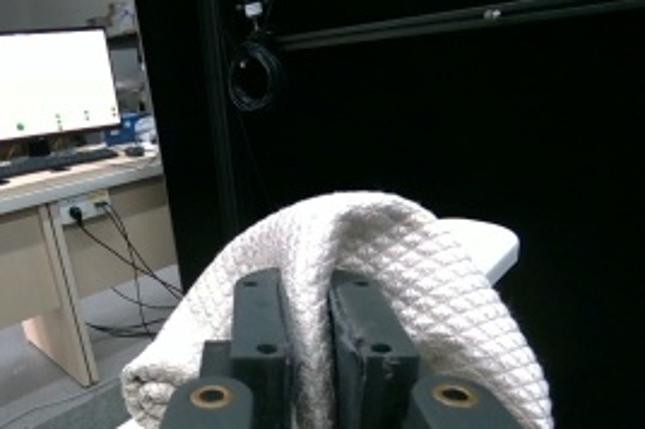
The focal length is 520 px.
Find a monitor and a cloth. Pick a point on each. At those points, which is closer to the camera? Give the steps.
Monitor: at (20, 85), depth ≈ 176.7 cm
Cloth: at (359, 232), depth ≈ 11.1 cm
Comparison: 11.1 < 176.7
Answer: cloth
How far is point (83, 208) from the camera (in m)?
1.65
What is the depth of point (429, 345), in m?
0.10
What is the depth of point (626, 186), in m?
0.93
